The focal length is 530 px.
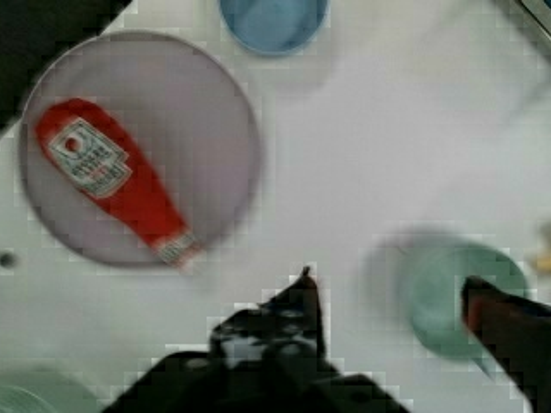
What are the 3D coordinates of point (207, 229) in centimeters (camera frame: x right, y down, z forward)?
(-7.8, 2.7, 61.3)

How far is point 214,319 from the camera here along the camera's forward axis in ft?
2.045

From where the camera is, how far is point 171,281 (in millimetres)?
623

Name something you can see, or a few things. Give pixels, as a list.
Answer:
- green cup (457, 302)

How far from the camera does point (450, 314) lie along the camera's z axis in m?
0.614

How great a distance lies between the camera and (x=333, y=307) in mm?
622

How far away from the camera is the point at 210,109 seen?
2.002 feet

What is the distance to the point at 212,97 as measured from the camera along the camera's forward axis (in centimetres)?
60.9

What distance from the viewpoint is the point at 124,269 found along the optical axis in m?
0.622

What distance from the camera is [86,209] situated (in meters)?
0.615

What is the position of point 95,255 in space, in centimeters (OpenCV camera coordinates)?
(-20.6, 5.6, 61.7)
